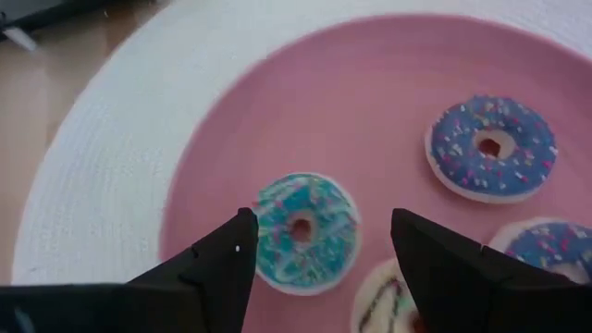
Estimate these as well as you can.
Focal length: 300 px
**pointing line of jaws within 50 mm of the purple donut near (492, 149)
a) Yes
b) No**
b)

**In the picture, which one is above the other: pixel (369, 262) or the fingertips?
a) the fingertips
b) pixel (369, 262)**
a)

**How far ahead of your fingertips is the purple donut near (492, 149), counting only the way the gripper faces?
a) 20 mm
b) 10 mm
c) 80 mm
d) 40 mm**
a)

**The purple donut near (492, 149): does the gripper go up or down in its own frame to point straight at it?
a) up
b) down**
a)

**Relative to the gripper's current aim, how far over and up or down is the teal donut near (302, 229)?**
Left 8 mm and down 7 mm.

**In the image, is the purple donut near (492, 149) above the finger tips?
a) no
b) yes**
b)

